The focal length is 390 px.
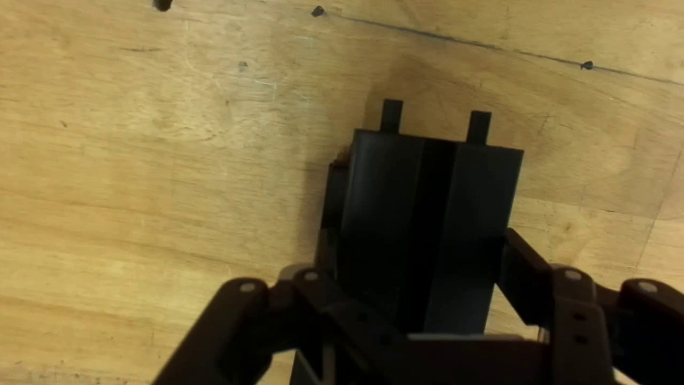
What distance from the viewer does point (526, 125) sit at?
216 millimetres

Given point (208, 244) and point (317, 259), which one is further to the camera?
point (208, 244)

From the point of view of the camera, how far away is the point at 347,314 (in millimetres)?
95

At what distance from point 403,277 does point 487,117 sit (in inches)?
2.83

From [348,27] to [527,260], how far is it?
0.465 feet

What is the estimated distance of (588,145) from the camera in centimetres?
22.0

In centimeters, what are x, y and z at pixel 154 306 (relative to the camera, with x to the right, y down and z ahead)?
(-11.5, 6.8, 23.9)

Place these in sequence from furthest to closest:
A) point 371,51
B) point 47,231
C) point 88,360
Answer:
point 88,360, point 47,231, point 371,51

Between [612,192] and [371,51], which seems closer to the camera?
[371,51]

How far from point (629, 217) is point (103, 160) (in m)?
0.303

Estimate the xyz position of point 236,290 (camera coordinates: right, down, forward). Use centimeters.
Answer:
(-3.0, 2.7, 11.1)

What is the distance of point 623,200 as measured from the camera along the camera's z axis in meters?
0.229

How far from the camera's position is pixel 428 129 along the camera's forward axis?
0.216m

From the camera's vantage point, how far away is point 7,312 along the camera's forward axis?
0.237 metres

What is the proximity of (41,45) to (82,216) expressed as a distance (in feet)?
0.300

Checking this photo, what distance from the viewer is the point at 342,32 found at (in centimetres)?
20.2

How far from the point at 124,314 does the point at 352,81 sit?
0.195m

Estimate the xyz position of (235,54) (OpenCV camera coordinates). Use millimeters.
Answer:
(-56, -73, 204)

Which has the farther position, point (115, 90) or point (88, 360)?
point (88, 360)

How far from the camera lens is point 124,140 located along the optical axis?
0.213 metres

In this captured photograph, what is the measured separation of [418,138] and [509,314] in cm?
15.7

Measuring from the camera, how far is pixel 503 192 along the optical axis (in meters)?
0.152

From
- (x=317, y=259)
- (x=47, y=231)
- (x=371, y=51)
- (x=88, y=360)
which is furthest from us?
(x=88, y=360)
